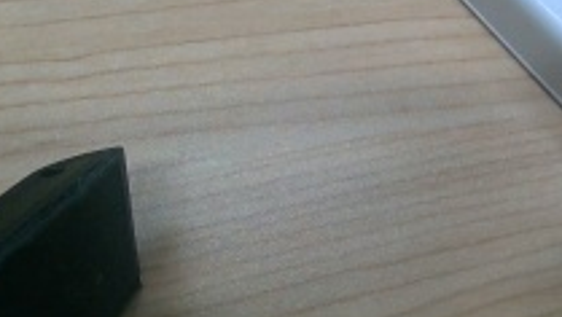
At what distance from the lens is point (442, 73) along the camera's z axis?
0.112 m

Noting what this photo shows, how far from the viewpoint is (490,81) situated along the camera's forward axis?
11.0cm

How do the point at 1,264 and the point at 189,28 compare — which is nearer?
the point at 1,264

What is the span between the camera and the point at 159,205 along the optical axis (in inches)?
4.23

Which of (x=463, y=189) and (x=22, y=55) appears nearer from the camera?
(x=463, y=189)

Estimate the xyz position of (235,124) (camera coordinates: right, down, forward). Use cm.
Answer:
(-0.8, -0.6, 11.2)

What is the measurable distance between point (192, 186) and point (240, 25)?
3.6cm

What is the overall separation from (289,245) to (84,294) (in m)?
0.035

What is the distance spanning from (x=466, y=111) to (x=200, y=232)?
0.054 meters

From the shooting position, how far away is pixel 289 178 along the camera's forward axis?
0.107 meters

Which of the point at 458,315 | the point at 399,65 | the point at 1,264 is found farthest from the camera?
the point at 399,65

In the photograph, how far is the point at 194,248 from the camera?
4.06 inches

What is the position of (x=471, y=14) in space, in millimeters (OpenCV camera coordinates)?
(40, -30, 118)

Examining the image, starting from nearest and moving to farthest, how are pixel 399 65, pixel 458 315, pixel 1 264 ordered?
pixel 1 264 < pixel 458 315 < pixel 399 65

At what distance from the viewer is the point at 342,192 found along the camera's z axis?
10.4 cm

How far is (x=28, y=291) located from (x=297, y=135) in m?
0.054

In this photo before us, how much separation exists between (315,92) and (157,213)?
37 millimetres

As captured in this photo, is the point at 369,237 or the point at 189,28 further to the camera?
the point at 189,28

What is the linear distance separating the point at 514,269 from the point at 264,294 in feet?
0.139

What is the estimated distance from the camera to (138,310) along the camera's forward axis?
100 millimetres

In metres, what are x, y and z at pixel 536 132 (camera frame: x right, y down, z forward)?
(0.048, -0.005, 0.104)

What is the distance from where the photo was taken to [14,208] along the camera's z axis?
7.5 centimetres

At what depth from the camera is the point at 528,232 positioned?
97 millimetres
